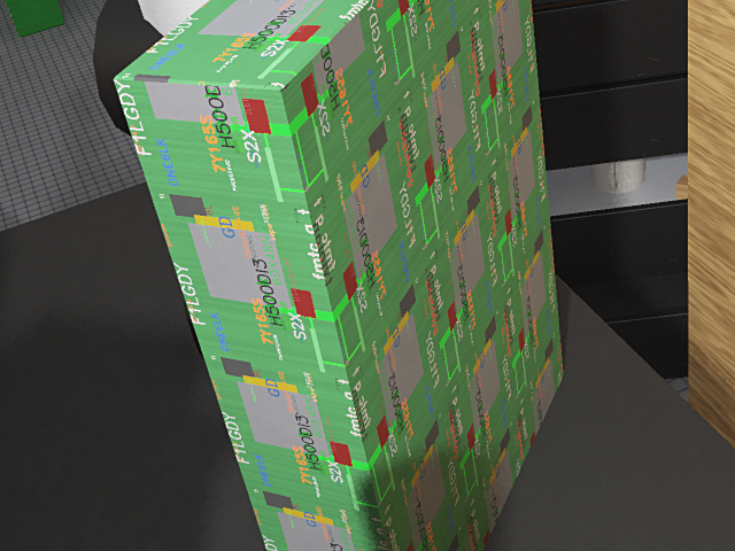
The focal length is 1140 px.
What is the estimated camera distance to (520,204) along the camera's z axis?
1.666 feet

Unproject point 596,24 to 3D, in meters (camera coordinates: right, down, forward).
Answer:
(0.290, -0.318, 1.440)

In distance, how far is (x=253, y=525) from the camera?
560 mm

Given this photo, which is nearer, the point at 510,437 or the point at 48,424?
the point at 510,437

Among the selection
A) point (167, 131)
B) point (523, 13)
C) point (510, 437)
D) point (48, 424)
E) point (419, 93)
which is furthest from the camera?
point (48, 424)

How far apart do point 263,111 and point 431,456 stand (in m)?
0.183

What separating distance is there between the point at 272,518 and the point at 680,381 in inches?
47.29

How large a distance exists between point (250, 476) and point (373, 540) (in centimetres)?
5.2

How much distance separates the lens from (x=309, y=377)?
379 millimetres

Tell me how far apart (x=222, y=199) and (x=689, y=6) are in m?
0.744

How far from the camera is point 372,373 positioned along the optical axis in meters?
0.388

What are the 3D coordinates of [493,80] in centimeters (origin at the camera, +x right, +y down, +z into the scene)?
(5.1, -7.8, 45.7)

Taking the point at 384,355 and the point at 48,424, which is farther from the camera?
the point at 48,424

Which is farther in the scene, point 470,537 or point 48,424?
point 48,424

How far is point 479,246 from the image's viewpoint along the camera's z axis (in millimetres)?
467

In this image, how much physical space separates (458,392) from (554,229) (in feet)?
3.449

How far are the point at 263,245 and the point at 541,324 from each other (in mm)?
243

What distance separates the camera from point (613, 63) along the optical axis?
4.826 ft

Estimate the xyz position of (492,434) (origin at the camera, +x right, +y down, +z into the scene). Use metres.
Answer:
(0.056, 0.072, 0.513)

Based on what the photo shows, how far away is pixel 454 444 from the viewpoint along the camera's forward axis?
0.470m

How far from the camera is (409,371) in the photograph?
41.7 cm

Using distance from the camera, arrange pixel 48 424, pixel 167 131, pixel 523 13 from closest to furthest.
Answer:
pixel 167 131 < pixel 523 13 < pixel 48 424

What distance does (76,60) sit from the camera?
2814 mm
